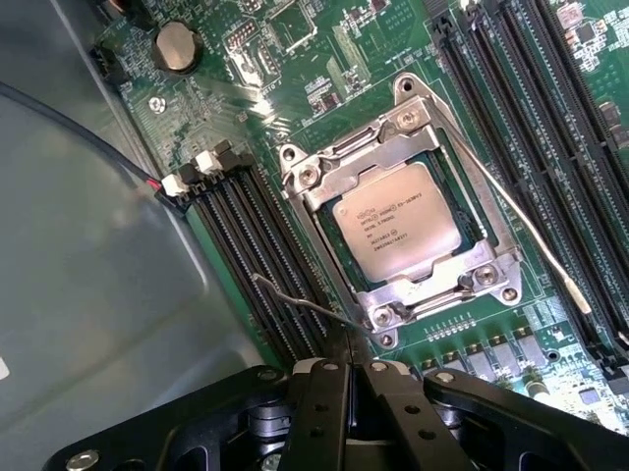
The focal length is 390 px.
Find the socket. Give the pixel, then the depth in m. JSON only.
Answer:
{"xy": [324, 181], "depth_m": 0.163}

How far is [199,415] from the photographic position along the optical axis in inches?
3.42

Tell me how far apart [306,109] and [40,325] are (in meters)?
0.125

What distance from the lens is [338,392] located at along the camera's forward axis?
97 millimetres

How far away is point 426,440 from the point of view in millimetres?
75

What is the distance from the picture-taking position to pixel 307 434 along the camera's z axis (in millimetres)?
78

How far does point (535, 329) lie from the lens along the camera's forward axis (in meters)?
0.160

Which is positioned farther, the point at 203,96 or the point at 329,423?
the point at 203,96

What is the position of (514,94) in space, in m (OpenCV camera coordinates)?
(0.074, -0.054, 0.142)

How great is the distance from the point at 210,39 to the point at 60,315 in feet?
0.424

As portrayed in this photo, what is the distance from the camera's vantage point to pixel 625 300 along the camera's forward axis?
0.479ft

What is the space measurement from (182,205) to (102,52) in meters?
0.080

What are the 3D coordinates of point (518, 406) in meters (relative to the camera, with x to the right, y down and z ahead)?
(0.048, 0.039, 0.089)

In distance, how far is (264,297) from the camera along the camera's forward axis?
0.189 meters

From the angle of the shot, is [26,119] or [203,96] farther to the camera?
[203,96]

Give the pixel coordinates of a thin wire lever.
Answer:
(296,301)

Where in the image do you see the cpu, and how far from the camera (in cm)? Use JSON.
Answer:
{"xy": [398, 222], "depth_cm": 15.8}

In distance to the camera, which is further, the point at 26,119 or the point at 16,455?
the point at 26,119

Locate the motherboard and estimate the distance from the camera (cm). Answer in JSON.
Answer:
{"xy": [492, 342], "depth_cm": 16.3}

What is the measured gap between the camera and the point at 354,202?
16.2 cm

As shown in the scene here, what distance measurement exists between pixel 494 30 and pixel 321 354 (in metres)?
0.153
